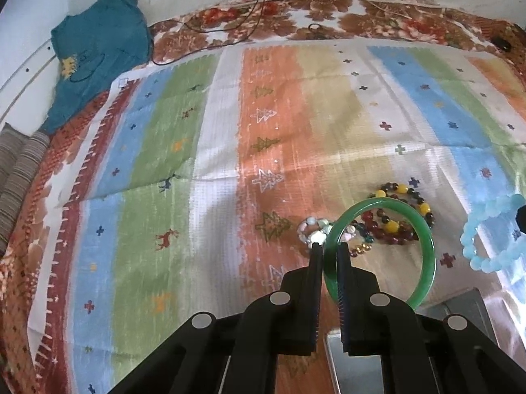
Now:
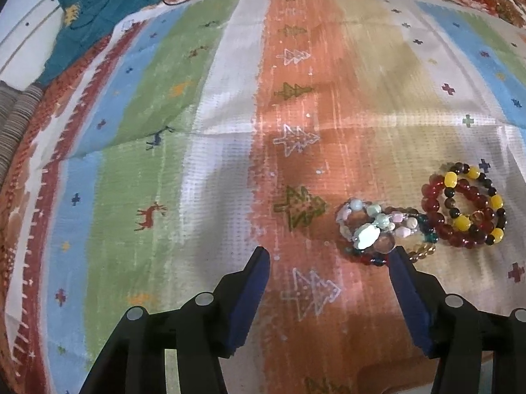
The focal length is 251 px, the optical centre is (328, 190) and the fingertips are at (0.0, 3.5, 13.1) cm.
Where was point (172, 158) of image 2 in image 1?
[180, 198]
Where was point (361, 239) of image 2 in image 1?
[313, 242]
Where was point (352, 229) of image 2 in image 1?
[307, 236]
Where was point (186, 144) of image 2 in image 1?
[189, 187]
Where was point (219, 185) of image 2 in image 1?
[216, 215]
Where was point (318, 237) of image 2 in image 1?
[286, 244]
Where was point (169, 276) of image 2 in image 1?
[184, 279]
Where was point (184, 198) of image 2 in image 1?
[191, 225]
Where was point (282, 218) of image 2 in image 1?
[260, 234]
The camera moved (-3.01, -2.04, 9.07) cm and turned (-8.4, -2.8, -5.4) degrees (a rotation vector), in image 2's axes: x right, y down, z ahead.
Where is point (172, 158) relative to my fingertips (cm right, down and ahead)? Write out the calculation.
Same point in image 1: (180, 198)
Lens distortion: too large to triangulate
Depth ~ 20.5 cm
Right of the camera ~ -14.9 cm
Down from the camera ~ -3.0 cm
From the fingertips = (right, down, depth) - fingertips = (-14.9, -3.0, 20.5) - (0.0, 3.5, 13.1) = (-14.9, -6.5, 7.4) cm
Between the fingers? no
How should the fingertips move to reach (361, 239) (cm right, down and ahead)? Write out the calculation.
Same point in image 1: (313, 242)
Lens distortion: small
Without the rotation = (313, 242) rotated by (8.4, 2.8, 5.4) degrees = (322, 203)
Disparity in x = 322 - 361 = -39 px
Pixels from centre = 322 - 328 = -6 px
Depth = (focal length * move right - pixels from centre * move ahead) / disparity = (251 * (-3.01) - (-6) * 9.07) / (-39) = (-755.51 - (-54.42)) / (-39) = -701.09 / (-39) = 18.0 cm
Right of the camera = (x - centre x) * depth / focal length = (361 - 328) * 18.0 / 251 = 2.4 cm
Down from the camera = (y - centre y) * depth / focal length = (239 - 190) * 18.0 / 251 = 3.5 cm
From the fingertips = (right, down, depth) - fingertips = (2.4, 3.5, 18.0) - (0.0, 3.5, 13.1) = (2.4, 0.0, 4.9) cm
Between the fingers? no
